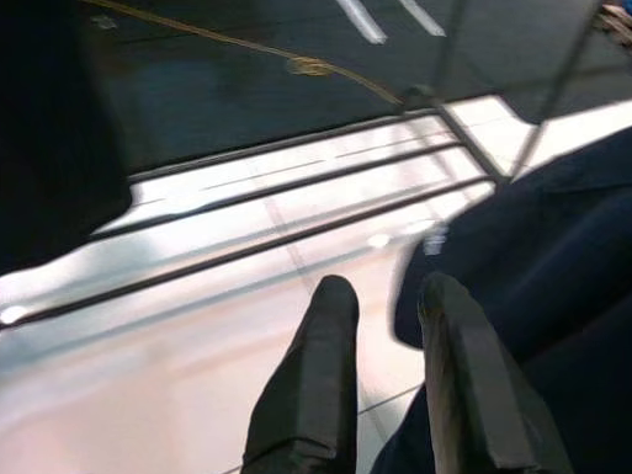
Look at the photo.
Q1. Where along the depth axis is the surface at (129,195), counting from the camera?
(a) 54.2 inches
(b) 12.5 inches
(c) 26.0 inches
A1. c

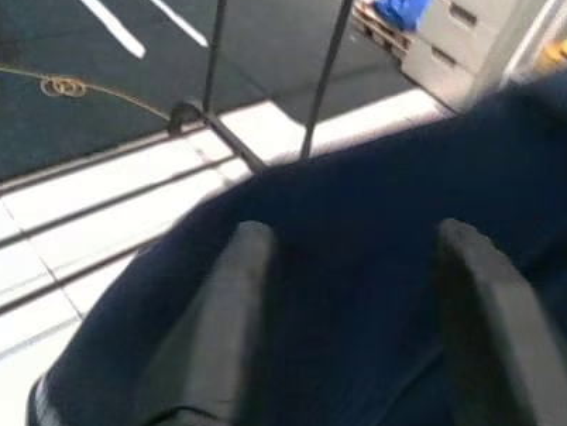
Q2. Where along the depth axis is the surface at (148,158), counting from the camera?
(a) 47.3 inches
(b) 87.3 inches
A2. a

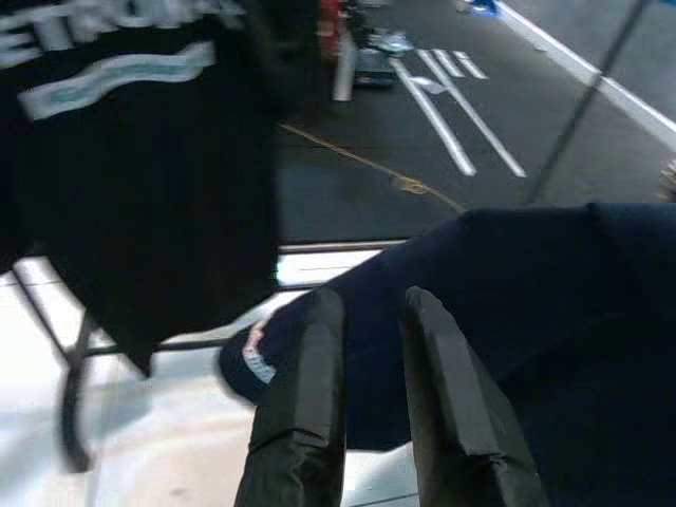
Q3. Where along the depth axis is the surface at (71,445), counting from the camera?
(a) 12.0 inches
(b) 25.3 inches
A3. b

